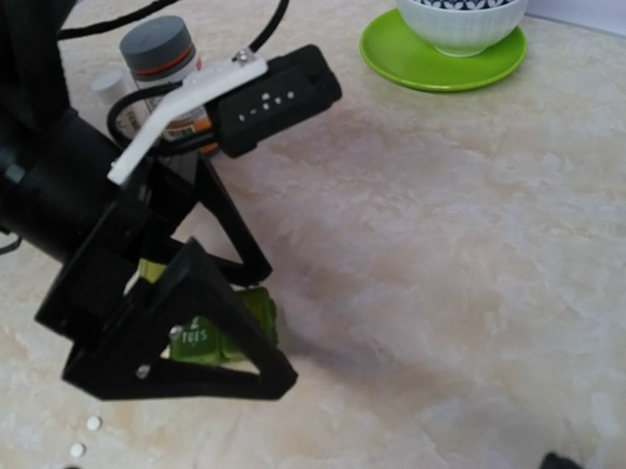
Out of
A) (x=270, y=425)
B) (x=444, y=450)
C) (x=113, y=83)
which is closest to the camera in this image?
(x=444, y=450)

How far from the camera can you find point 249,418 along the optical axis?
0.876ft

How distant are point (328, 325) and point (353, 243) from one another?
0.06 meters

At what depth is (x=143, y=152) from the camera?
0.18 meters

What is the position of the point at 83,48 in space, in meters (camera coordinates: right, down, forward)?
(-0.290, -0.241, 0.590)

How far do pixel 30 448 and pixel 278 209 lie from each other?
231mm

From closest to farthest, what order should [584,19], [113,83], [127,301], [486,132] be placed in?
1. [127,301]
2. [486,132]
3. [113,83]
4. [584,19]

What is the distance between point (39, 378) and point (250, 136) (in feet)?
0.78

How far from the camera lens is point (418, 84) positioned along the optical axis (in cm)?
39.9

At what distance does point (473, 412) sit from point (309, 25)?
0.42m

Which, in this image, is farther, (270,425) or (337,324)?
(337,324)

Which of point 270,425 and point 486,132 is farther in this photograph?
point 486,132

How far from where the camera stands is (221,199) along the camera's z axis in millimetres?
265

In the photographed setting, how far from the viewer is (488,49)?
424 millimetres

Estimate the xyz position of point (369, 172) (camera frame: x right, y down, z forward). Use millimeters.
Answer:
(45, -46, 365)

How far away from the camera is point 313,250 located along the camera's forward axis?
33.0 cm

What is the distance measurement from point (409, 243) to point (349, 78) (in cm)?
19.3

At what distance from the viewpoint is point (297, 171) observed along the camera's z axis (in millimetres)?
378

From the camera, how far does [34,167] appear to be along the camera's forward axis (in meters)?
0.17

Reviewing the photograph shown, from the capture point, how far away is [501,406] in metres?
0.25

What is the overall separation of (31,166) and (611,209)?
0.34 metres

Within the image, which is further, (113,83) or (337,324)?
(113,83)

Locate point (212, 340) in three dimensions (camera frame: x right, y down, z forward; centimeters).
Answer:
(-5.3, 5.8, 27.0)
